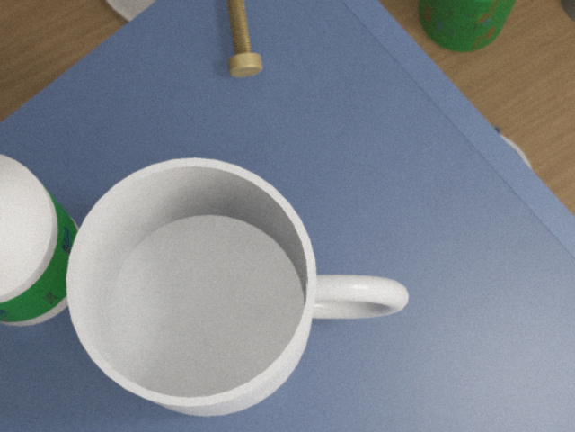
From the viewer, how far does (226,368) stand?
51.8 centimetres

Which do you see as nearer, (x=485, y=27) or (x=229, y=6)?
(x=229, y=6)

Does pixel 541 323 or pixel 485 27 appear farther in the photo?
pixel 485 27

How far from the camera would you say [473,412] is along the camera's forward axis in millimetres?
518

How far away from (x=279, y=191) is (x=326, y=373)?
82 mm

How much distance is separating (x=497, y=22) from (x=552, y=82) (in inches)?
3.57

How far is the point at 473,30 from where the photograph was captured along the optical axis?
3.172 ft

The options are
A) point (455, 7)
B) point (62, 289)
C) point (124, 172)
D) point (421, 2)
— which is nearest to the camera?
point (62, 289)

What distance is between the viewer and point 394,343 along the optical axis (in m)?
0.52

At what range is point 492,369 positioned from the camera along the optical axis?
1.712 feet

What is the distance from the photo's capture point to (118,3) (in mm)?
1019

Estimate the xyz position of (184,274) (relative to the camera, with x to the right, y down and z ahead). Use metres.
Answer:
(-0.044, 0.025, 0.526)

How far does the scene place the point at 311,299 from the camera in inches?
17.07

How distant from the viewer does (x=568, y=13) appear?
3.376 ft

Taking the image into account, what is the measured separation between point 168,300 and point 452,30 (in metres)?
0.52

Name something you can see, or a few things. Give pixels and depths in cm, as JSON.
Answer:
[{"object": "mug", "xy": [204, 287], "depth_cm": 52.5}]

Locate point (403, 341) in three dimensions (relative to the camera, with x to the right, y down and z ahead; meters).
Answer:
(0.050, 0.054, 0.524)

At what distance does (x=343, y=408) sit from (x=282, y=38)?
167 mm
